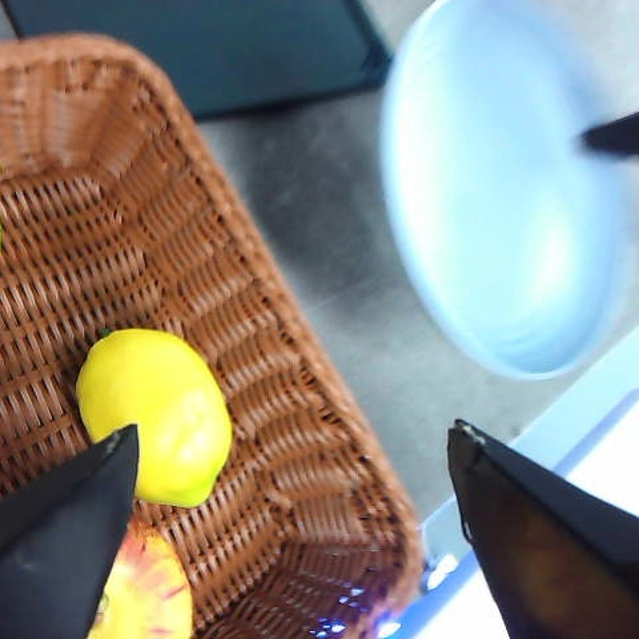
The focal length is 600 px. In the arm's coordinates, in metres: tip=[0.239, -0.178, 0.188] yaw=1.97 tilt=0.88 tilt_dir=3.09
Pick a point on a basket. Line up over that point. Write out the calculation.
Basket: at (260, 346)
Spot straight below the gripper: (121, 515)
Error right in the image ≈ 0.050 m
Error up in the image ≈ 0.078 m
Image right, in the arm's axes = (cos(yaw), sin(yaw)) = (cos(1.97), sin(1.97)) = (-0.389, 0.921)
Image up, in the arm's axes = (-sin(yaw), cos(yaw)) = (-0.921, -0.389)
Move = error right × image right + error up × image up = 0.050 × (-0.389, 0.921) + 0.078 × (-0.921, -0.389) = (-0.091, 0.016) m
Target = tip + move = (0.239, -0.178) + (-0.091, 0.016) = (0.148, -0.162) m
Distance to move = √((-0.091)² + 0.016²) = 0.092 m
Lined up to begin with (within 0.02 m)? 0.092 ≥ 0.02, so no
